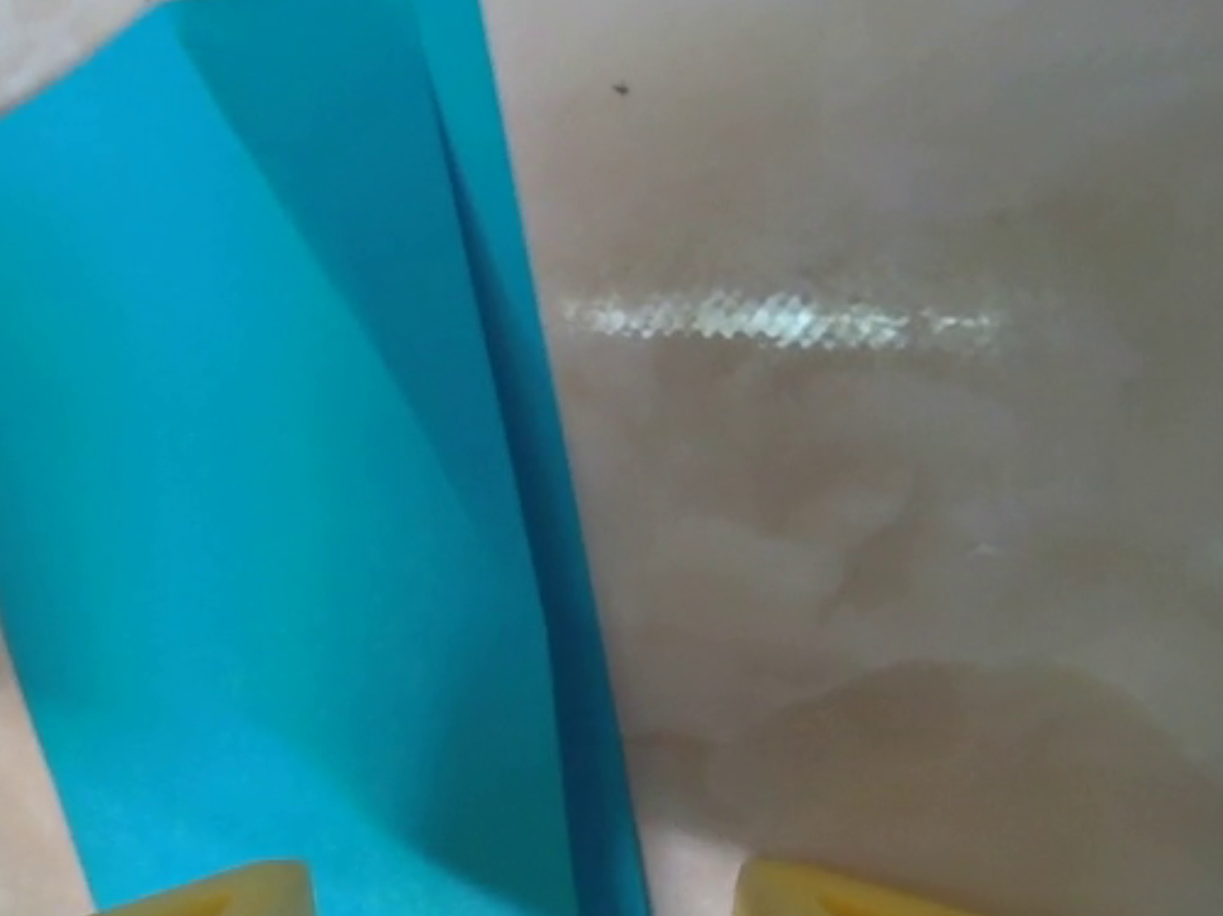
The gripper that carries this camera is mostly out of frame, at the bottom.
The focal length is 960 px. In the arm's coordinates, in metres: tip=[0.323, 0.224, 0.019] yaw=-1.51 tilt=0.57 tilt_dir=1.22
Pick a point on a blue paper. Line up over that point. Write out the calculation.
Blue paper: at (215, 291)
Spot straight below the gripper: (577, 855)
Offset right in the image ≈ -0.046 m
Offset up in the image ≈ 0.059 m
Image right, in the arm's axes = (cos(yaw), sin(yaw)) = (cos(-1.51), sin(-1.51)) = (0.061, -0.998)
Image up, in the arm's axes = (-sin(yaw), cos(yaw)) = (0.998, 0.061)
Move = offset right × image right + offset up × image up = -0.046 × (0.061, -0.998) + 0.059 × (0.998, 0.061) = (0.056, 0.050) m
New position = tip + move = (0.323, 0.224) + (0.056, 0.050) = (0.379, 0.274) m
Length of the move = √(0.056² + 0.050²) = 0.075 m
Already lined up (within 0.02 m)? 0.075 ≥ 0.02, so no
